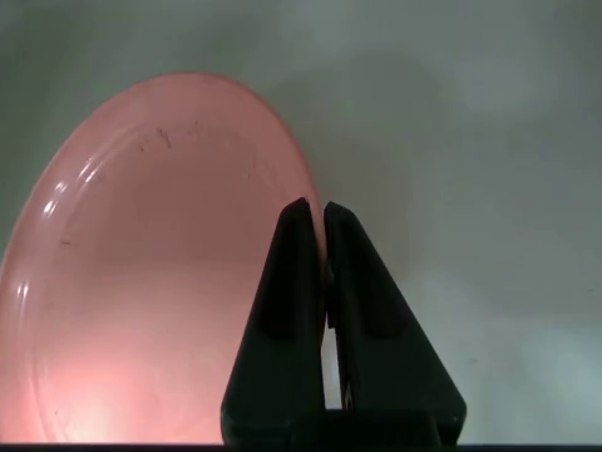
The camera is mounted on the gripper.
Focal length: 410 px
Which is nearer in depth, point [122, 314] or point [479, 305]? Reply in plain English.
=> Looking at point [122, 314] and point [479, 305], what sits nearer the lens is point [479, 305].
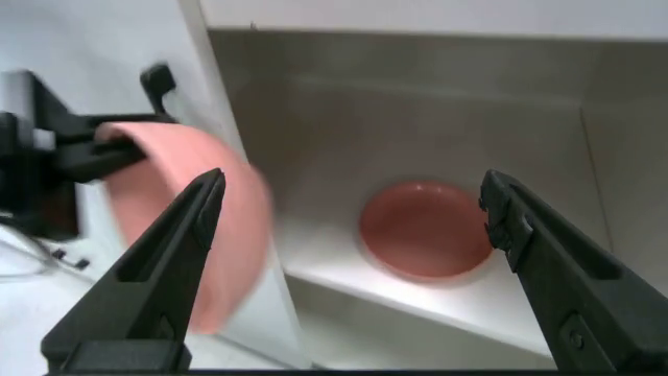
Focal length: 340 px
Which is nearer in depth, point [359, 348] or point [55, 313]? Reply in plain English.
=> Looking at point [359, 348] and point [55, 313], what sits nearer the lens is point [359, 348].
